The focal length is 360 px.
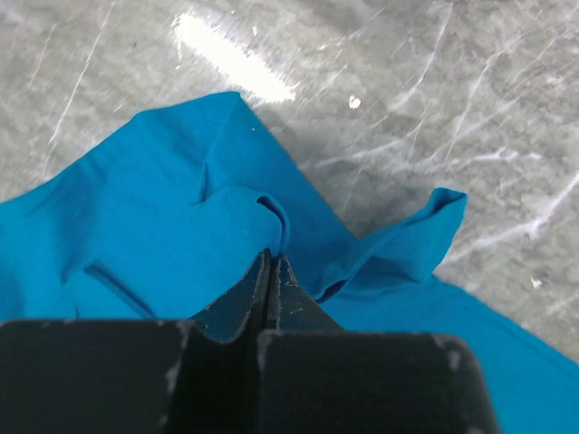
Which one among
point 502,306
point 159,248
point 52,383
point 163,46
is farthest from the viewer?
point 502,306

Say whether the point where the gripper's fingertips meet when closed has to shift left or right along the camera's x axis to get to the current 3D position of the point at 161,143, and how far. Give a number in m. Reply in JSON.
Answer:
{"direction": "left", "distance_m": 0.067}

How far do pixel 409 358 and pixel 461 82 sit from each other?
21.7 cm

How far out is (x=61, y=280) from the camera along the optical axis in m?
0.220

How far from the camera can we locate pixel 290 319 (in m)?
0.081

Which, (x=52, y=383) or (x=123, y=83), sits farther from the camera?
(x=123, y=83)

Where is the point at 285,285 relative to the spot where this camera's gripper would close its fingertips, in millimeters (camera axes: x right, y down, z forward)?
(5, 2, -44)

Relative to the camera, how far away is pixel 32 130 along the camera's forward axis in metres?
0.206

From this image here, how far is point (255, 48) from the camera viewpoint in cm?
19.8

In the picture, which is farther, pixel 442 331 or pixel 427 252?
pixel 442 331

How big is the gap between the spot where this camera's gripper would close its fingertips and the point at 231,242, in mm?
72

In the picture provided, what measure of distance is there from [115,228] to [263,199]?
98 mm

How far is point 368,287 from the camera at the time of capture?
22.5cm

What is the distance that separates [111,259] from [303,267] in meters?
0.121

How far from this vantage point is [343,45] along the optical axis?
0.199m

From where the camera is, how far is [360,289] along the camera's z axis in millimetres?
226

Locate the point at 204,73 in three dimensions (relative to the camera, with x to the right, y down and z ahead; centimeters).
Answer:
(-4.8, -8.3, 20.1)

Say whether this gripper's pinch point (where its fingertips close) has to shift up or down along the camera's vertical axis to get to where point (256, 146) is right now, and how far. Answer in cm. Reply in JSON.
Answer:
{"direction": "up", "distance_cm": 6.0}

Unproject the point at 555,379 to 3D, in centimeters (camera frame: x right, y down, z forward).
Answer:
(19.9, 11.9, 26.1)

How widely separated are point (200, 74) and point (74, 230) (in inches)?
4.75

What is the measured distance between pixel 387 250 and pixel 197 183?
0.389ft

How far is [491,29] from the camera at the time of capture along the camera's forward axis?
0.651 feet

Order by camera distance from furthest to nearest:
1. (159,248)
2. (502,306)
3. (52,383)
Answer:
(502,306) > (159,248) > (52,383)

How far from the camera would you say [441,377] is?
31mm

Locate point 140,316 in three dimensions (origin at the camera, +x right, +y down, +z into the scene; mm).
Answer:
(-95, 63, 228)

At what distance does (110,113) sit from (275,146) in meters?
0.098

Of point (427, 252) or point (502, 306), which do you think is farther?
point (502, 306)
